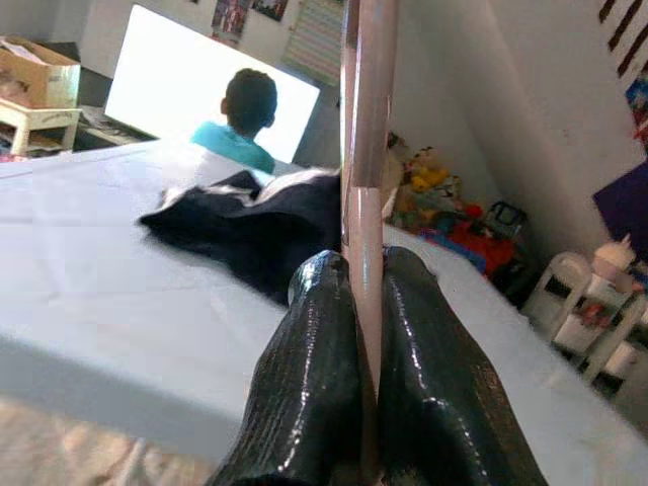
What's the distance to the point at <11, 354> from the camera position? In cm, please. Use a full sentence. The estimated depth of the point at <11, 354> from the camera is 20.2 cm.
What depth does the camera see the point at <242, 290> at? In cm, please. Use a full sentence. The camera is separated from the point at <242, 290> by 34.1 cm.
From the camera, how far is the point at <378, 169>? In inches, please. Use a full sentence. From the lens, the point at <378, 169> is about 3.5 in away.
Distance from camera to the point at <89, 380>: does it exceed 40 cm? No.
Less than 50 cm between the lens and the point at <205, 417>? Yes.
